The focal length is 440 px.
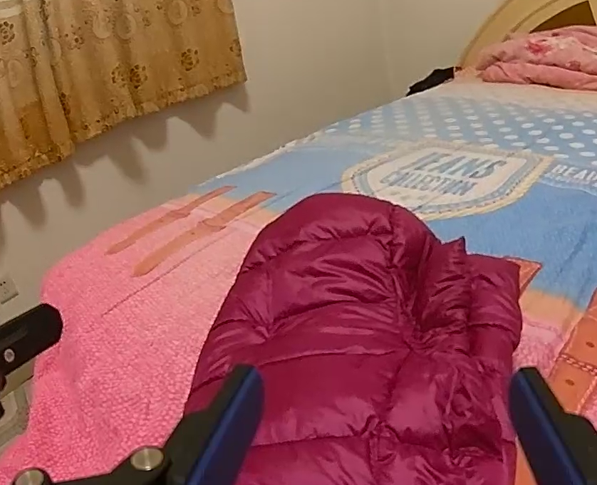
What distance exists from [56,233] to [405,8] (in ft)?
6.139

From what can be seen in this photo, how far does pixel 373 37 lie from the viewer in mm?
2084

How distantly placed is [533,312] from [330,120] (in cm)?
183.1

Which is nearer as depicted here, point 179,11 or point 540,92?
point 540,92

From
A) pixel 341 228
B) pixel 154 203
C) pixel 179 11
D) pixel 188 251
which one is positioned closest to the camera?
pixel 341 228

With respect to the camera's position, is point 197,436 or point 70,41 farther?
point 70,41

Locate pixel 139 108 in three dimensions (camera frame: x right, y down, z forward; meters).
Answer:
(-0.559, -0.455, 1.401)

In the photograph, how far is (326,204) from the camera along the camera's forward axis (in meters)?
0.390

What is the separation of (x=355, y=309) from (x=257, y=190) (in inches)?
19.32

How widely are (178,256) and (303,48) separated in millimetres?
1527

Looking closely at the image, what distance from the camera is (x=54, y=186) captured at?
53.16 inches

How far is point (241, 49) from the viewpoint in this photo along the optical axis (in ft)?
5.451

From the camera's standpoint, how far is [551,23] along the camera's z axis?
1.403 m

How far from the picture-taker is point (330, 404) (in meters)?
0.225

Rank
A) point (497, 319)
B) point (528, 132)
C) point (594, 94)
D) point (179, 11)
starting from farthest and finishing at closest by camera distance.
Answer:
point (179, 11) > point (594, 94) > point (528, 132) > point (497, 319)

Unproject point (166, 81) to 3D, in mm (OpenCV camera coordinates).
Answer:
(-492, -571, 1462)

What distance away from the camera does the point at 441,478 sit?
0.594 feet

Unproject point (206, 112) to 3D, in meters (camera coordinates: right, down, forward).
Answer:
(-0.375, -0.508, 1.657)

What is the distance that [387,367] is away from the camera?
0.247 m

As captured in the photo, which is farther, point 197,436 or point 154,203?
point 154,203

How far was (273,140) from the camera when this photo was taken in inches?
74.68

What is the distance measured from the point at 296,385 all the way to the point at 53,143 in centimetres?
135.8

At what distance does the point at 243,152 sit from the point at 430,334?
64.04 inches
